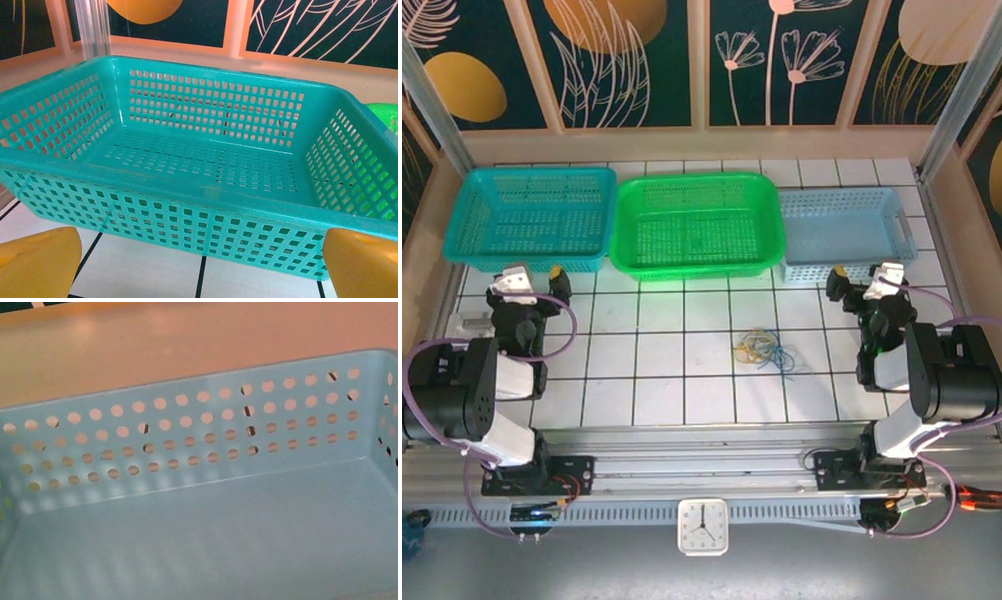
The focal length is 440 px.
* **camera range to pixel <191, 483> (millimeters):** 328
* **distance from camera to pixel <109, 327> (millimeters):** 466
* **viewer distance to pixel <340, 447> (millimeters):** 324
* **depth to pixel <111, 355> (millimeters):** 481
* **measured depth of pixel <53, 332> (millimeters):** 468
* **pixel <361, 427> depth (millimeters):** 318
* **viewer distance to pixel <141, 437> (millimeters):** 313
